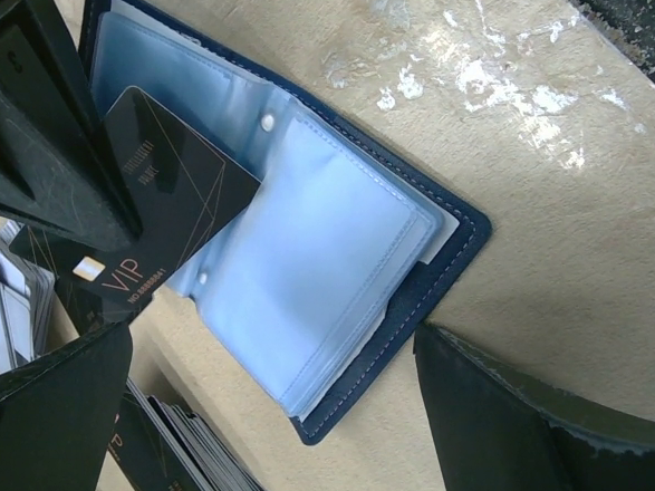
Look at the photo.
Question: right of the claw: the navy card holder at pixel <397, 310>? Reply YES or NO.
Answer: YES

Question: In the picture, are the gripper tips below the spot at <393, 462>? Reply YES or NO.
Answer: NO

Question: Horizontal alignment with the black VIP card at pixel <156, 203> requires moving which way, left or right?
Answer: left

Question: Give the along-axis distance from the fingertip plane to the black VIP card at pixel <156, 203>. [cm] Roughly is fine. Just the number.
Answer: 5

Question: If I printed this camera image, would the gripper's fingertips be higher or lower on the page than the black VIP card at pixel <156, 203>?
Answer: lower

